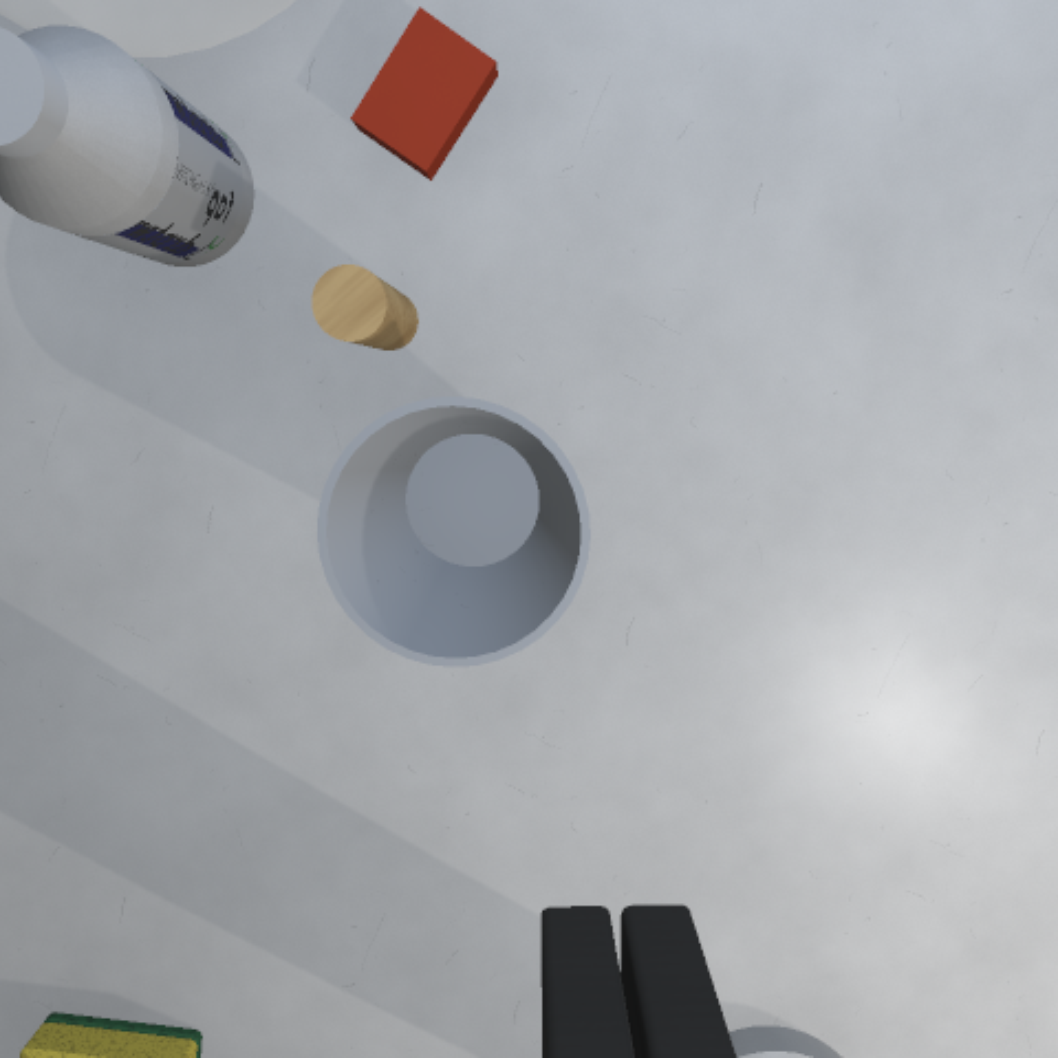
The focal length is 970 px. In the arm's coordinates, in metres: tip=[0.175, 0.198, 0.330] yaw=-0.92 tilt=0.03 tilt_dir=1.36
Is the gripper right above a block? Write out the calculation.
Block: at (426, 93)
Where the gripper would land: (560, 562)
Gap right in the image ≈ -0.047 m
Gap up in the image ≈ 0.170 m
Image right, in the arm's axes = (cos(yaw), sin(yaw)) = (cos(-0.92), sin(-0.92)) = (0.606, -0.796)
Image up, in the arm's axes = (-sin(yaw), cos(yaw)) = (0.796, 0.606)
Move = gap right × image right + gap up × image up = -0.047 × (0.606, -0.796) + 0.170 × (0.796, 0.606) = (0.107, 0.140) m
Target = tip + move = (0.175, 0.198) + (0.107, 0.140) = (0.282, 0.338) m
Length of the move = √(0.107² + 0.140²) = 0.176 m
Lined up (within 0.02 m)? 0.176 ≥ 0.02, so no
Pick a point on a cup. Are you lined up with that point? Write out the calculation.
Cup: at (452, 532)
Where the gripper would land: (560, 562)
Gap right in the image ≈ -0.042 m
Gap up in the image ≈ 0.001 m
Image right, in the arm's axes = (cos(yaw), sin(yaw)) = (cos(-0.92), sin(-0.92)) = (0.606, -0.796)
Image up, in the arm's axes = (-sin(yaw), cos(yaw)) = (0.796, 0.606)
Move = gap right × image right + gap up × image up = -0.042 × (0.606, -0.796) + 0.001 × (0.796, 0.606) = (-0.025, 0.034) m
Target = tip + move = (0.175, 0.198) + (-0.025, 0.034) = (0.150, 0.232) m
Length of the move = √((-0.025)² + 0.034²) = 0.042 m
Lined up (within 0.02 m)? 0.042 ≥ 0.02, so no
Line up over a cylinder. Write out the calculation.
Cylinder: at (362, 309)
Where the gripper would land: (560, 562)
Gap right in the image ≈ -0.062 m
Gap up in the image ≈ 0.086 m
Image right, in the arm's axes = (cos(yaw), sin(yaw)) = (cos(-0.92), sin(-0.92)) = (0.606, -0.796)
Image up, in the arm's axes = (-sin(yaw), cos(yaw)) = (0.796, 0.606)
Move = gap right × image right + gap up × image up = -0.062 × (0.606, -0.796) + 0.086 × (0.796, 0.606) = (0.031, 0.101) m
Target = tip + move = (0.175, 0.198) + (0.031, 0.101) = (0.206, 0.299) m
Length of the move = √(0.031² + 0.101²) = 0.106 m
Lined up before moving (within 0.02 m)? 0.106 ≥ 0.02, so no
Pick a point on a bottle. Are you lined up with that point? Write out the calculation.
Bottle: at (93, 142)
Where the gripper would land: (560, 562)
Gap right in the image ≈ -0.131 m
Gap up in the image ≈ 0.131 m
Image right, in the arm's axes = (cos(yaw), sin(yaw)) = (cos(-0.92), sin(-0.92)) = (0.606, -0.796)
Image up, in the arm's axes = (-sin(yaw), cos(yaw)) = (0.796, 0.606)
Move = gap right × image right + gap up × image up = -0.131 × (0.606, -0.796) + 0.131 × (0.796, 0.606) = (0.025, 0.184) m
Target = tip + move = (0.175, 0.198) + (0.025, 0.184) = (0.200, 0.382) m
Length of the move = √(0.025² + 0.184²) = 0.186 m
Lined up (within 0.02 m)? 0.186 ≥ 0.02, so no
